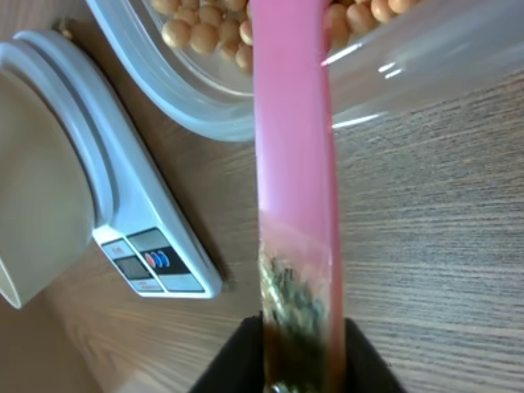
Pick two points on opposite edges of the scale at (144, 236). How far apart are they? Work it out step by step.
Actual size ≈ 21.1 cm
Opposite edges: (25, 30), (180, 297)
Size in pixels = √((180 - 25)² + (297 - 30)²) = 309 px
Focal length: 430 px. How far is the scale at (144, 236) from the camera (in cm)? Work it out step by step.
Depth = focal length · actual size / size in pixels = 430 · 21.1 / 309 = 29.4 cm
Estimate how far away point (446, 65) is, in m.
0.059
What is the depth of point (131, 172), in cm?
26.7
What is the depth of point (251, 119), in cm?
8.5
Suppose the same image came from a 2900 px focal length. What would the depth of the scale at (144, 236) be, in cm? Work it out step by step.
Depth = focal length · actual size / size in pixels = 2900 · 21.1 / 309 = 198.0 cm
